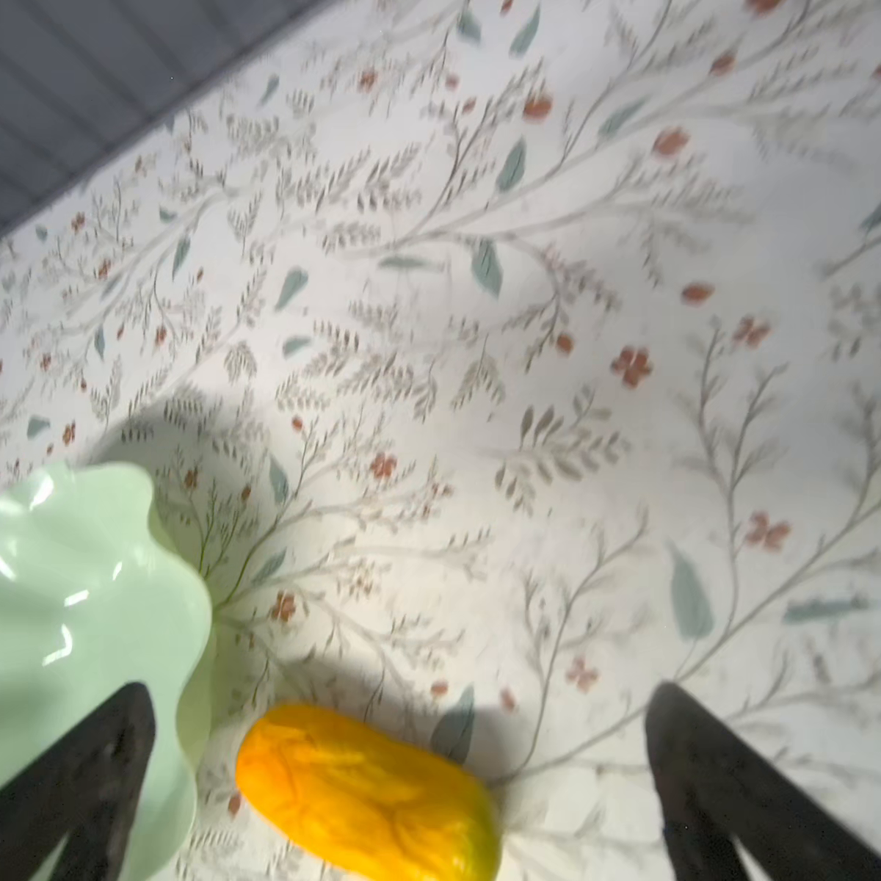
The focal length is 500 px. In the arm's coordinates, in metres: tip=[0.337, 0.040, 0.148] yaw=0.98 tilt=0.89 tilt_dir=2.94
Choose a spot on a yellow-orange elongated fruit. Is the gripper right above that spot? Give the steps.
Yellow-orange elongated fruit: at (361, 796)
Going straight down, the gripper lands at: (532, 658)
Offset right in the image ~ -0.064 m
Offset up in the image ~ -0.046 m
Image right, in the arm's axes = (cos(yaw), sin(yaw)) = (cos(0.98), sin(0.98)) = (0.557, 0.830)
Image up, in the arm's axes = (-sin(yaw), cos(yaw)) = (-0.830, 0.557)
Move = offset right * image right + offset up * image up = -0.064 * (0.557, 0.830) + (-0.046) * (-0.830, 0.557) = (0.003, -0.079) m
Target = tip + move = (0.337, 0.040) + (0.003, -0.079) = (0.340, -0.039) m
Length of the move = sqrt(0.003**2 + (-0.079)**2) = 0.079 m
Lined up (within 0.02 m)? 0.079 >= 0.02, so no
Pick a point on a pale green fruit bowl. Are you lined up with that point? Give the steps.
Pale green fruit bowl: at (67, 610)
Going straight down, the gripper lands at: (532, 658)
Offset right in the image ~ -0.287 m
Offset up in the image ~ 0.020 m
Image right, in the arm's axes = (cos(yaw), sin(yaw)) = (cos(0.98), sin(0.98)) = (0.557, 0.830)
Image up, in the arm's axes = (-sin(yaw), cos(yaw)) = (-0.830, 0.557)
Move = offset right * image right + offset up * image up = -0.287 * (0.557, 0.830) + 0.020 * (-0.830, 0.557) = (-0.176, -0.227) m
Target = tip + move = (0.337, 0.040) + (-0.176, -0.227) = (0.161, -0.187) m
Length of the move = sqrt((-0.176)**2 + (-0.227)**2) = 0.287 m
Lined up (within 0.02 m)? 0.287 >= 0.02, so no
